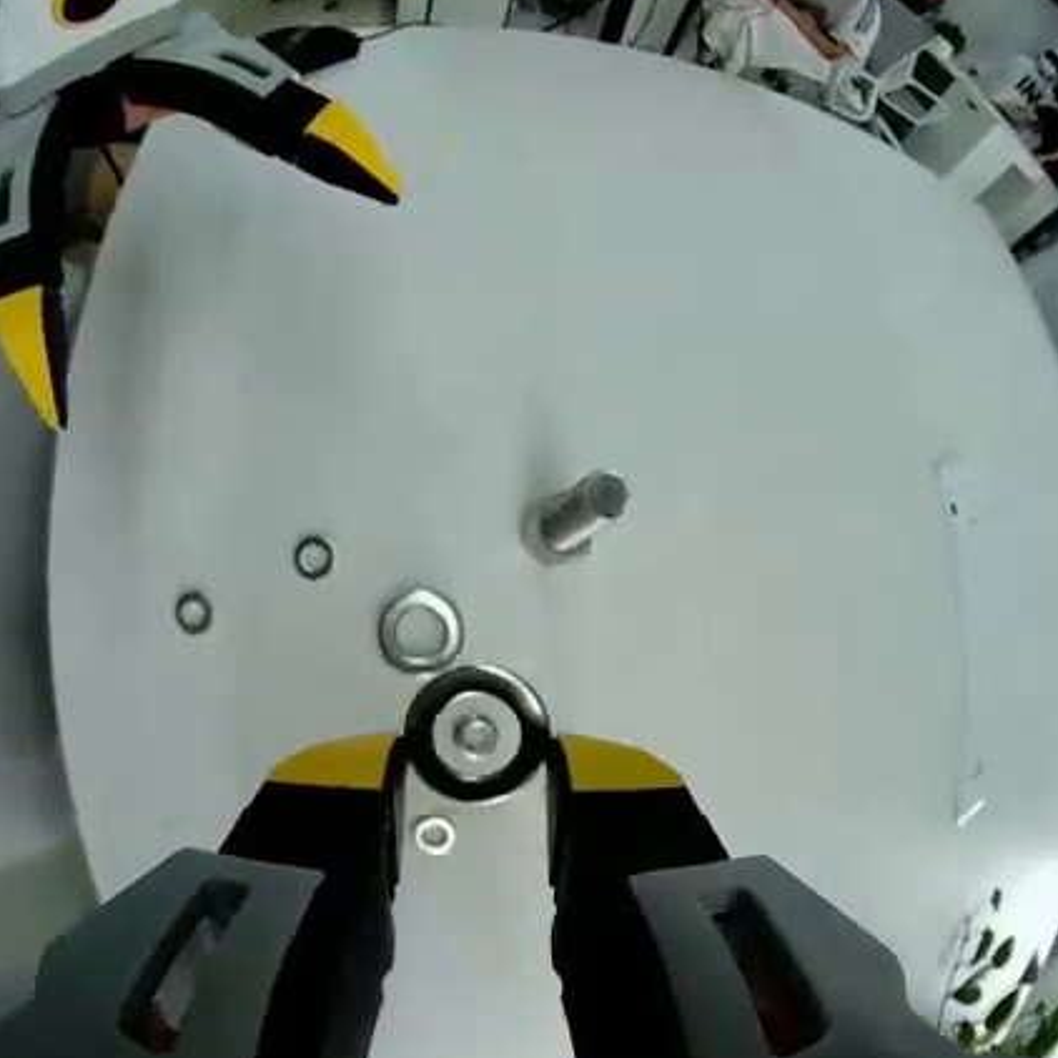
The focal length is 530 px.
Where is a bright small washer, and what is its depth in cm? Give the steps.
Position in the image: (422, 600)
Endpoints: (379, 629), (462, 629)
Size in the image = 462 − 379 = 83 px
Physical size ≈ 3.5 cm
Distance from the camera = focal length × physical size / size in the image = 530 × 3.5 / 83 = 22.3 cm
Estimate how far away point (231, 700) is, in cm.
20.6
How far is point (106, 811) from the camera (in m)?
0.185
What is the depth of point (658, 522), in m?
0.241
